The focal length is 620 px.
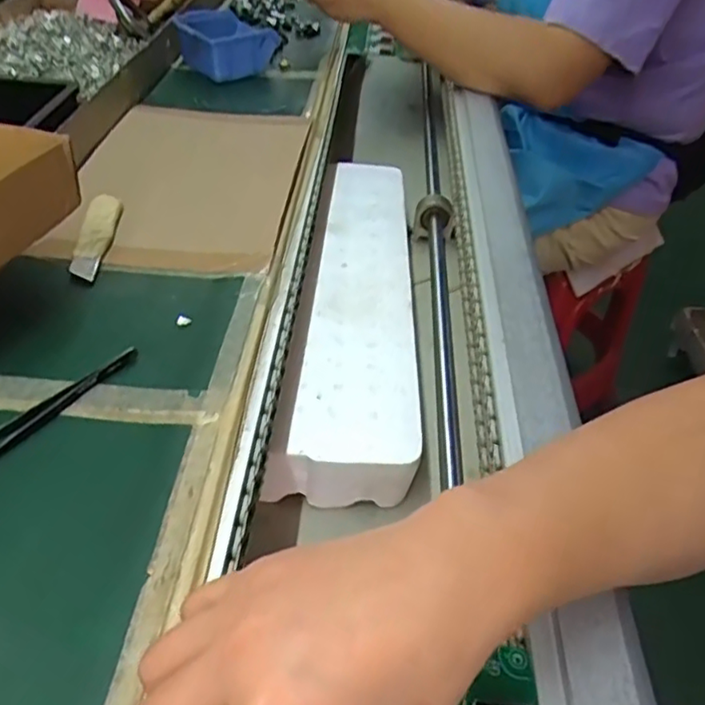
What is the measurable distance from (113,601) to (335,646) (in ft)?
0.42

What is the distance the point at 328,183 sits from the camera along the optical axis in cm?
69.0

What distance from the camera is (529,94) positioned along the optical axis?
0.99 m

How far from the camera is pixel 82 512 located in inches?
11.66

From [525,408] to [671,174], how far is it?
70.8cm

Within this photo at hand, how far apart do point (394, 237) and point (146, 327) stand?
29.6cm

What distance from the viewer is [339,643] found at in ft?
0.61

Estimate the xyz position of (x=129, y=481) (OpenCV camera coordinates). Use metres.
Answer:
(-0.112, 0.065, 0.311)

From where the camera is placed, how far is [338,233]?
0.61 m

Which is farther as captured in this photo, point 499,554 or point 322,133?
point 322,133

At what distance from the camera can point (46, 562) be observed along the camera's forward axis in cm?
27.7

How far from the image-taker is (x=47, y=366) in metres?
0.37

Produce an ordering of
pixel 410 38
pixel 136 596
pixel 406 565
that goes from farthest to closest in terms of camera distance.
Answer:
pixel 410 38 → pixel 136 596 → pixel 406 565

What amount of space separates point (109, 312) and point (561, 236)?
0.71 m

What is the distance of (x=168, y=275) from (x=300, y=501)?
0.622 feet

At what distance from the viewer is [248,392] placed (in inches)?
14.56

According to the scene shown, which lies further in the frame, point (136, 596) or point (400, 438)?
point (400, 438)

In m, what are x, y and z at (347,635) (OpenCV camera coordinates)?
(-0.002, 0.086, 0.187)

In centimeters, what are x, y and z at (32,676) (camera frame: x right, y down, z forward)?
(-12.7, 12.8, 24.4)

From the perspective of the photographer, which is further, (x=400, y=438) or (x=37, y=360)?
(x=400, y=438)

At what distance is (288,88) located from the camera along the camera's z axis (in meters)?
0.75

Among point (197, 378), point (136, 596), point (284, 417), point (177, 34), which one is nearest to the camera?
point (136, 596)
